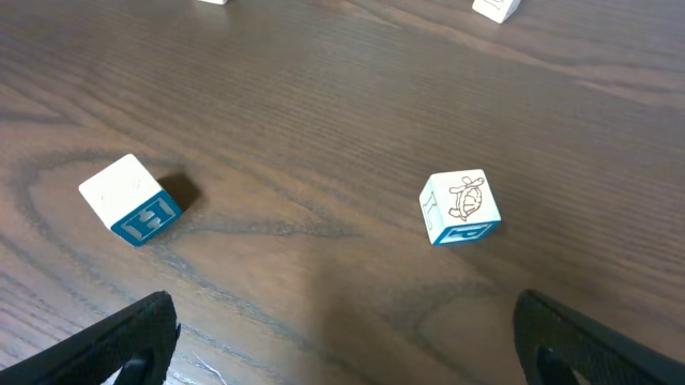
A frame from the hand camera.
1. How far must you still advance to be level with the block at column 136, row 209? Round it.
about 8cm
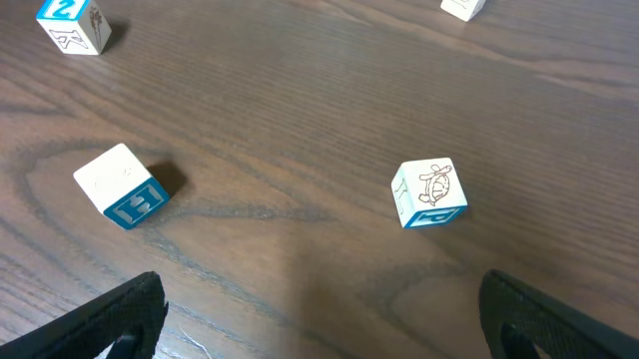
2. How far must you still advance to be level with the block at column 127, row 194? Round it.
about 8cm
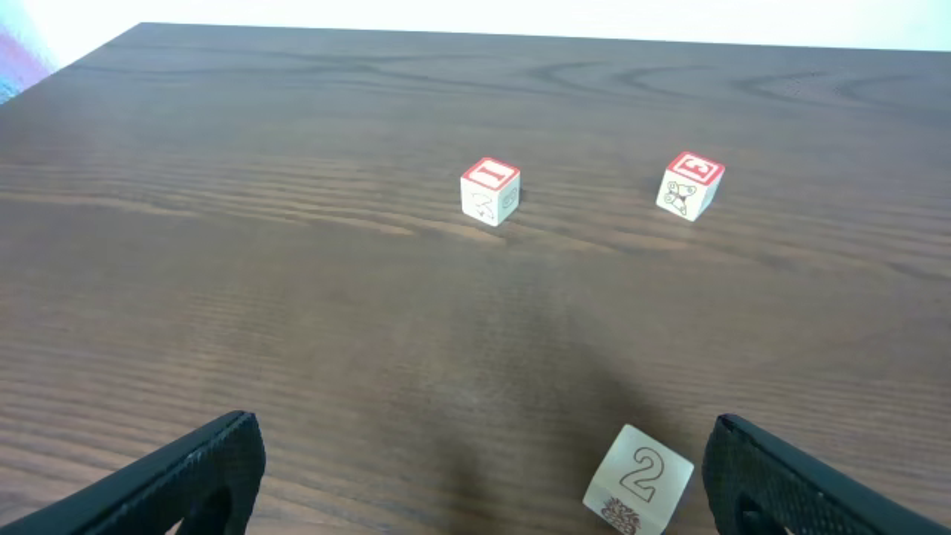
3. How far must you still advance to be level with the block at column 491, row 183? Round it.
about 24cm
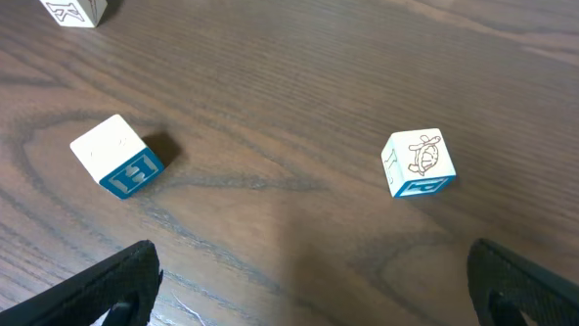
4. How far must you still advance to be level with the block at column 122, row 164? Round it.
about 8cm
